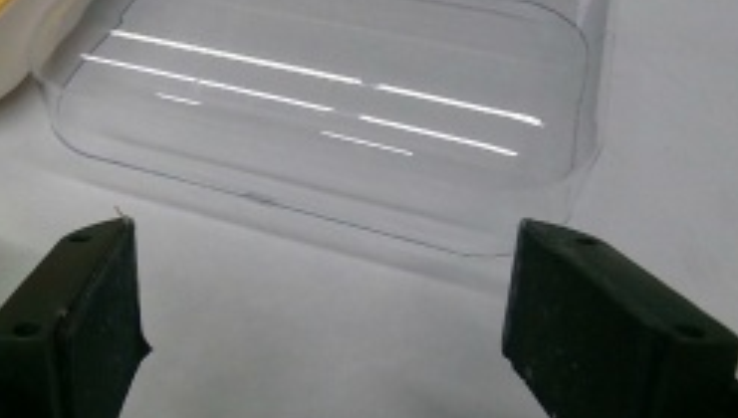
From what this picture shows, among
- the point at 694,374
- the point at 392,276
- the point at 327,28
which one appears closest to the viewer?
the point at 694,374

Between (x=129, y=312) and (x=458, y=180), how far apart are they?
3.43 inches

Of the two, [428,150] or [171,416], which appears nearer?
[171,416]

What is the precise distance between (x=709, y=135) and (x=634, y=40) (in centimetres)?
3.7

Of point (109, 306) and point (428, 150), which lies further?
point (428, 150)

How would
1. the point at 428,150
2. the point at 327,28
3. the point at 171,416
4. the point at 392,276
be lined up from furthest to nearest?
the point at 327,28 > the point at 428,150 > the point at 392,276 > the point at 171,416

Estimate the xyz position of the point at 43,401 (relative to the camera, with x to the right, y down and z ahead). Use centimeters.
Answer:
(-3.3, 1.9, 6.0)

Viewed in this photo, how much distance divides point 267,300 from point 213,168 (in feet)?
0.125

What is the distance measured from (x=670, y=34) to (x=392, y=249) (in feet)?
0.356

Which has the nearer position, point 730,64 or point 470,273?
point 470,273

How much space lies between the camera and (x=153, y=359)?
0.120 metres

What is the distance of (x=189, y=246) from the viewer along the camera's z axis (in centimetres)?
13.7

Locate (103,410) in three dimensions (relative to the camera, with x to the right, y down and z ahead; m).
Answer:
(-0.032, 0.025, 0.074)

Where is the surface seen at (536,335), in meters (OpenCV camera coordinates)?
(0.023, 0.018, 0.093)

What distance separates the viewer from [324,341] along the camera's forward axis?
0.413ft

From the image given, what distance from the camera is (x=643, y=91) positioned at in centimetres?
17.8

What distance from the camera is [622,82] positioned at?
18.0 centimetres

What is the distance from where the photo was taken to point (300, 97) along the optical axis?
0.552ft

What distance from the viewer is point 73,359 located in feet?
0.211

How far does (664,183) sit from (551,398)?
0.087 metres

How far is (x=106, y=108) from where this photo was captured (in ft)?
0.529

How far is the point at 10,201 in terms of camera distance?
0.462 feet
